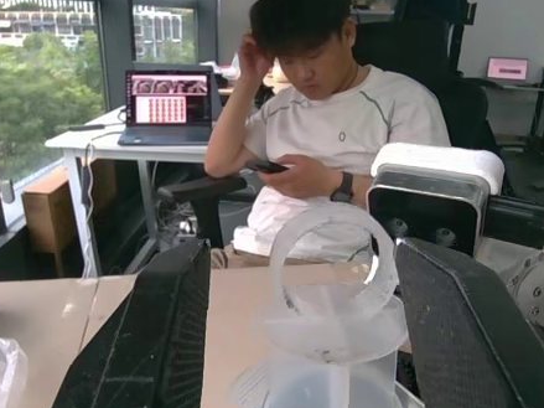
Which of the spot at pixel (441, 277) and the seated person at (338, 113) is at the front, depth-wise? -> For the spot at pixel (441, 277) versus the seated person at (338, 113), closer to the camera is the spot at pixel (441, 277).
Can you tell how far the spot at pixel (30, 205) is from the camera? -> The camera sees the spot at pixel (30, 205) at a depth of 139.6 cm.
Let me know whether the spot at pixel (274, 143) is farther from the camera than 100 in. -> No.
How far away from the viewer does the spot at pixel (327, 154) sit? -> The distance from the camera to the spot at pixel (327, 154) is 106.8 cm.
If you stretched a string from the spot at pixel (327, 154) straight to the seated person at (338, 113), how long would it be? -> From the spot at pixel (327, 154) to the seated person at (338, 113) it is 9.2 cm.
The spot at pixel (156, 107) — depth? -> Along the camera's viewing axis, the spot at pixel (156, 107) is 156.3 cm out.
